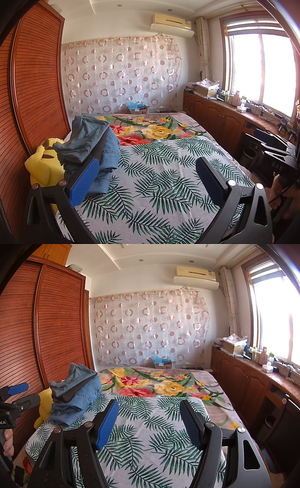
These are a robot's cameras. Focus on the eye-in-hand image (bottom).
- How far are the sheet located at (x=146, y=446) and the point at (x=180, y=289) from each other (inches)? No need to be exact. Say it as you would aloud.
- Eighty-nine inches.
- The point at (x=214, y=338) to the point at (x=155, y=465), how far (inches)? No need to be exact. Say it as you would aloud.
- Eighty-nine inches.
- Tell me the distance from the viewpoint to the point at (x=155, y=465). Give it in inches. No need to be exact. Say it as you would aloud.
- Nine inches.
- What's the depth to the point at (x=228, y=366) (inches)? No need to be exact. Say it as you would aloud.
- Fifty-six inches.
- Quick one: the point at (x=149, y=465) or the sheet located at (x=146, y=446), which is farther out from the camera?
- The sheet located at (x=146, y=446).
